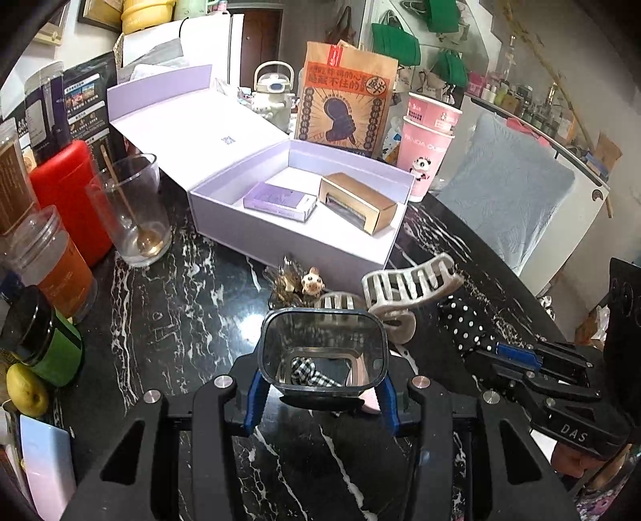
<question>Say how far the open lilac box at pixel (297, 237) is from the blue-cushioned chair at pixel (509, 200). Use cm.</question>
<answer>82.0 cm.</answer>
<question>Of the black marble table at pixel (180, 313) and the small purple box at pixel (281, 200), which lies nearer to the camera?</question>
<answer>The black marble table.</answer>
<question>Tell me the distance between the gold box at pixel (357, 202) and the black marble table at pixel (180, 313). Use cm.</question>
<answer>23.1 cm.</answer>
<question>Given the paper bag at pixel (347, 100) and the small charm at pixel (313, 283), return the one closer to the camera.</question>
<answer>The small charm.</answer>
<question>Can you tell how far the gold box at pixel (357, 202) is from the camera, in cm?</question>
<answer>29.0 cm.</answer>
